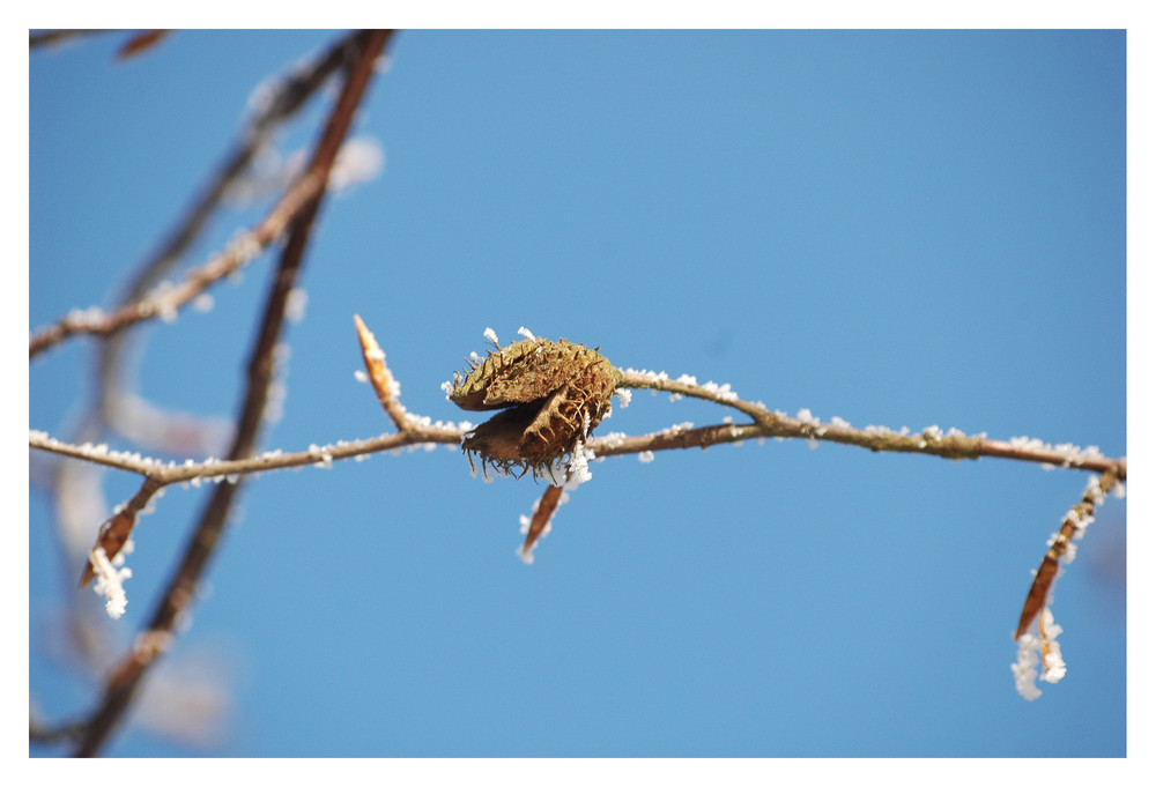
Operator: What is the distance between the camera and the hanging dried seed, in m? A rough figure will do.
Robot: about 0.15m
Operator: What is the distance between the camera and the thin twig located at (839,435), in m? A rough figure will do.
Robot: about 0.16m
Operator: What is the distance between the camera and pixel (527,450), in m? A rough figure will do.
Robot: about 0.15m
Operator: What is the distance between the camera and pixel (555,394), in m? A rough figure will do.
Robot: about 0.15m
Operator: What is the distance between the camera and pixel (511,405), in m? A rough figure will do.
Robot: about 0.15m
Operator: What's the 3D distance the hanging dried seed located at (534,402) to the thin twig located at (839,435), in m? A rough figure will do.
Robot: about 0.04m
